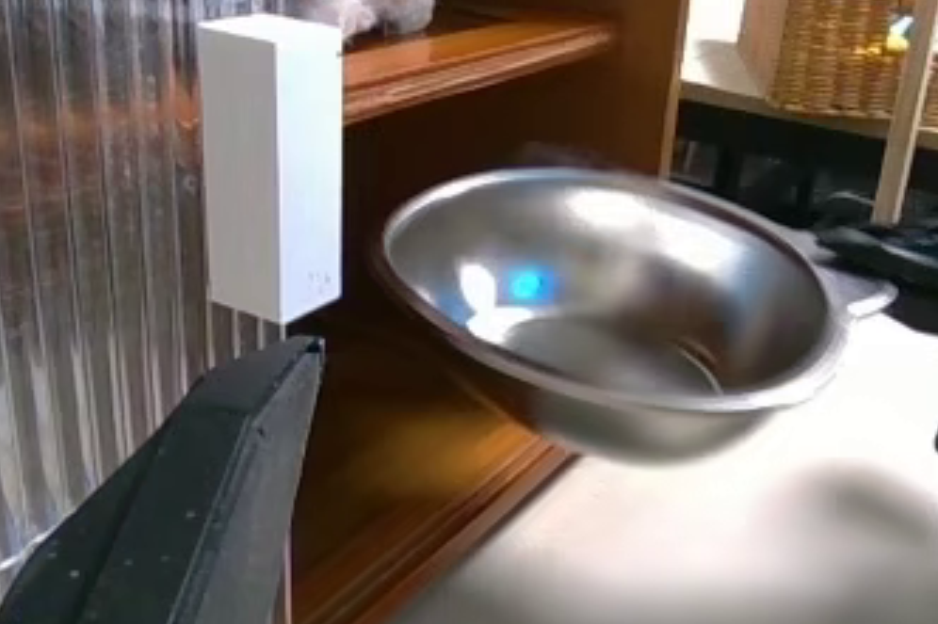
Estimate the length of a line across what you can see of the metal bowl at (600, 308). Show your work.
Physical size ≈ 13.0 cm
Opposite edges: (385, 236), (822, 382)
Size in pixels = √((822 − 385)² + (382 − 236)²) = 461 px
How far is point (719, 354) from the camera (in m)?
0.344
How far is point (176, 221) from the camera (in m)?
0.232
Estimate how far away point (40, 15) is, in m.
0.189
